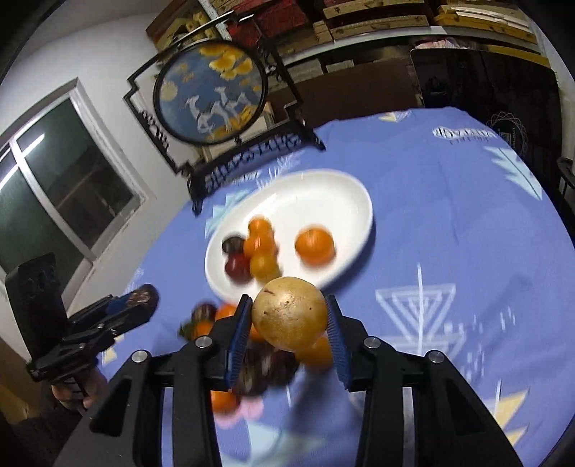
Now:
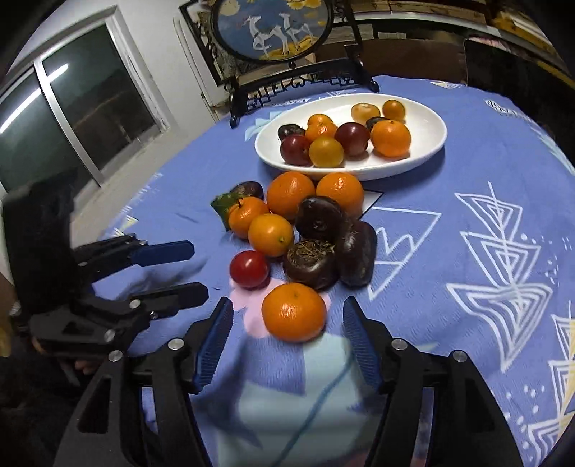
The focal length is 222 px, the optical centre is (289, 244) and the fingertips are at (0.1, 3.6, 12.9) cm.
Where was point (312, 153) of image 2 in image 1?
[252, 270]
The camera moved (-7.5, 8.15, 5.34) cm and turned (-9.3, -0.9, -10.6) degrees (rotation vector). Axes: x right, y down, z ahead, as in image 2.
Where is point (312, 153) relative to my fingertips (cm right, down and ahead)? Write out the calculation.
Same point in image 1: (252, 270)
Lens distortion: too large to triangulate
Depth by eye ≈ 21.6 cm
Right of the camera ≈ 2.5 cm
Down from the camera ≈ -9.5 cm
From the fingertips = (right, down, depth) - fingertips = (2.5, -9.5, 21.6) - (0.1, 3.6, 12.9) = (2.4, -13.1, 8.7) cm
Between the fingers? no
